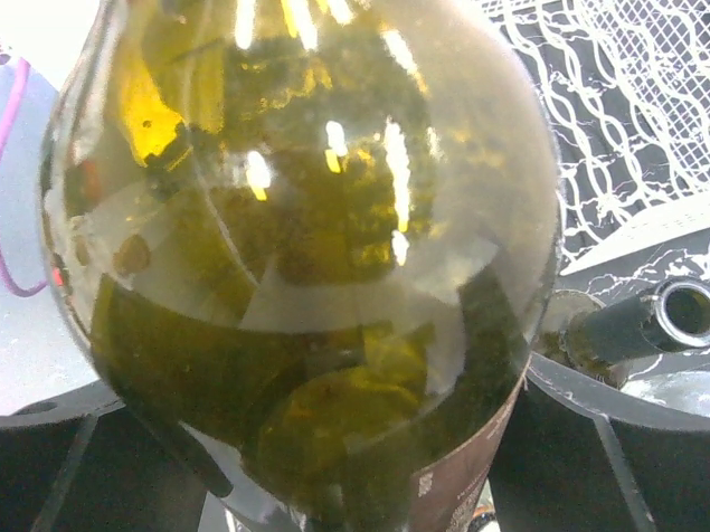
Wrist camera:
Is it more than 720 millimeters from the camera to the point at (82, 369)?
nope
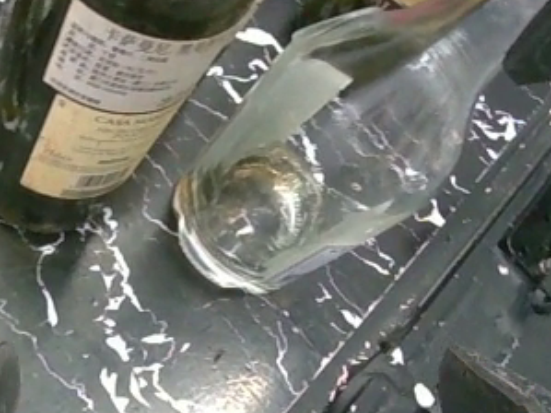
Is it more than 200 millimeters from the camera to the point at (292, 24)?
yep
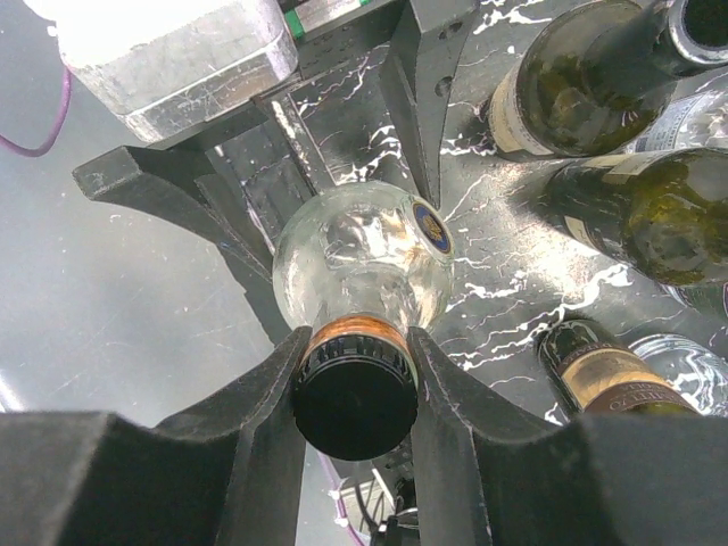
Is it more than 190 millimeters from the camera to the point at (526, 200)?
yep
